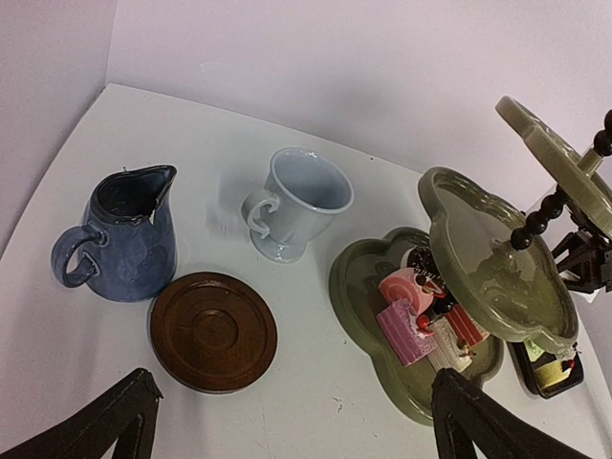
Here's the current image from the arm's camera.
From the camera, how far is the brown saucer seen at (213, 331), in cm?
about 25.8 cm

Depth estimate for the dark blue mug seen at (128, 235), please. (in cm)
about 20.8 cm

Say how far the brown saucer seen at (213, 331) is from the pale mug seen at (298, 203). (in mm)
about 131 mm

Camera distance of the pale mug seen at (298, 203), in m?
about 0.273 m

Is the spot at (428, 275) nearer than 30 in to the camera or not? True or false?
true

